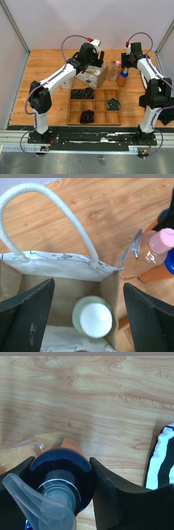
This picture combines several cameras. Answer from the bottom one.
Input: In the approach direction, what's the distance between the fingertips and the striped cloth seen at 166,461 in cm? A rough figure will do.
Output: 5cm
Input: Sideways move to line up with the striped cloth seen at 166,461, please. In cm, please. A rough figure will do.
Output: 17cm right
